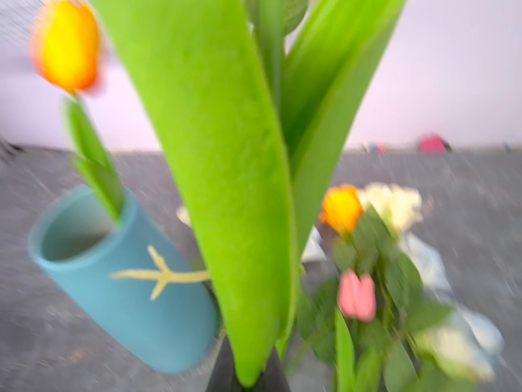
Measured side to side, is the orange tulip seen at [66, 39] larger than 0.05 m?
no
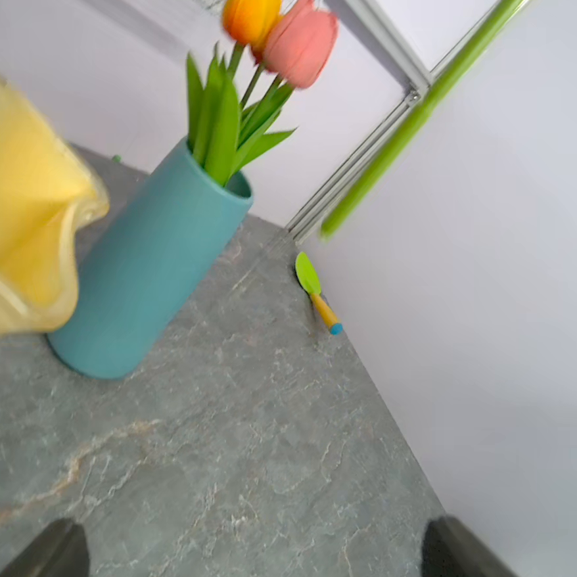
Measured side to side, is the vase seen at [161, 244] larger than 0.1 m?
no
